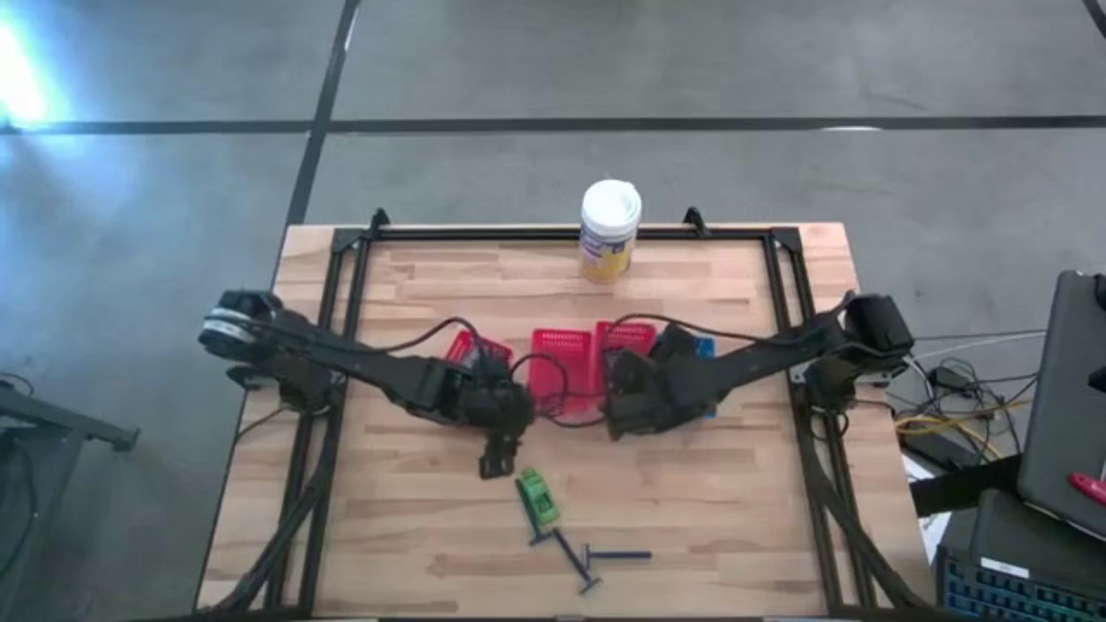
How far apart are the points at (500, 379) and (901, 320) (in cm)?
55.7
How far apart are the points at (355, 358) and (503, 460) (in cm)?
27.4
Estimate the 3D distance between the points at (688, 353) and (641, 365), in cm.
8.7
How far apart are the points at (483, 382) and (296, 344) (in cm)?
31.0
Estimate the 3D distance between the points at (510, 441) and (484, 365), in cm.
12.9
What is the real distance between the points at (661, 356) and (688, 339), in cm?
5.2
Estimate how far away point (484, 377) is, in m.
0.887
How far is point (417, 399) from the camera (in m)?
0.699
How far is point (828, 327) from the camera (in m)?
0.652
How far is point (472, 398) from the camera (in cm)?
73.5
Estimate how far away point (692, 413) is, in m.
0.708
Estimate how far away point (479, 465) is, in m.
0.835
